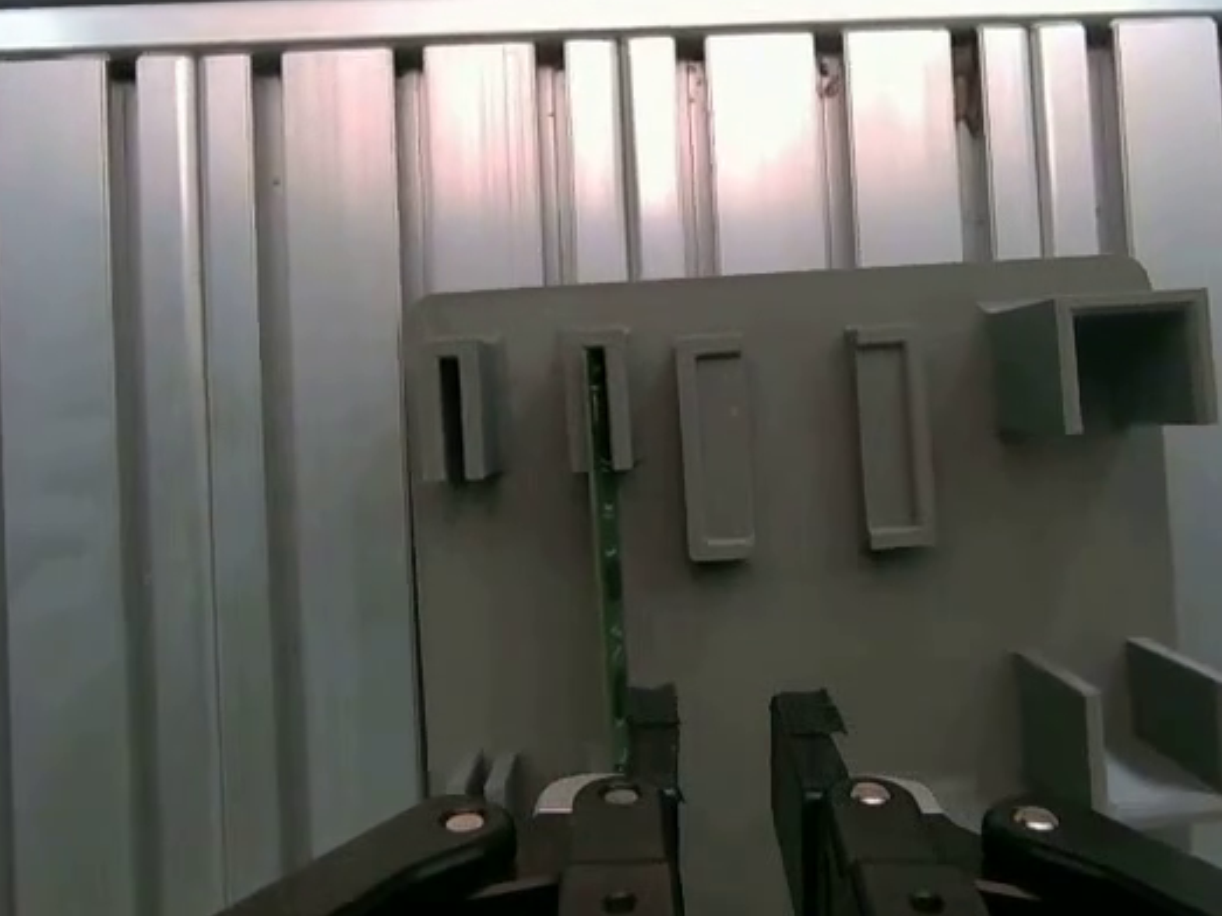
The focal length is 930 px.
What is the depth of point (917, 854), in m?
0.10
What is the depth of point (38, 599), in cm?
25.1
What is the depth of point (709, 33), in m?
0.27
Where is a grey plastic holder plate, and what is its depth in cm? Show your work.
Location: (835, 522)
Endpoints: (421, 617), (1170, 570)
Apparent size = sqrt((1170 - 421)^2 + (617 - 570)^2) = 750 px
True size: about 20.6 cm
Depth = focal length * true size / apparent size = 930 * 20.6 / 750 = 25.5 cm
